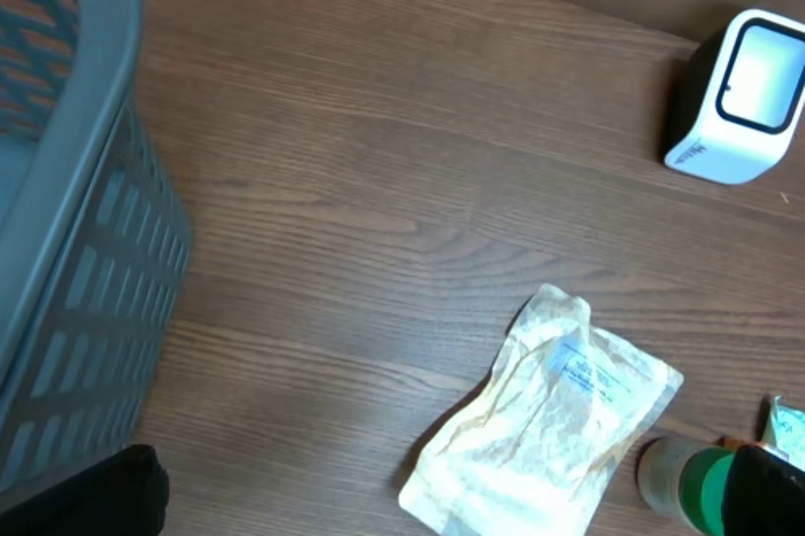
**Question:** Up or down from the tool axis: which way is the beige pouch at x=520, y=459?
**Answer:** It's down in the gripper's frame.

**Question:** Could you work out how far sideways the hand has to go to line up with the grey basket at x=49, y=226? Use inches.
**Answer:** From here, 4.4 inches left.

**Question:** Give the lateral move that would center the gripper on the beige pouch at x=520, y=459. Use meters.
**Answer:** Just about 0.080 meters right.

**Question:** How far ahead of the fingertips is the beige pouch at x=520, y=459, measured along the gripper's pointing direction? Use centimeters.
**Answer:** 24.3 centimeters.

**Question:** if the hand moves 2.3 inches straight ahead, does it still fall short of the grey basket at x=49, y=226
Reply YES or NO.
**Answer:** YES

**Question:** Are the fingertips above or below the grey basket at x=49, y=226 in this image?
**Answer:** The fingertips appear below the grey basket at x=49, y=226 in the image.

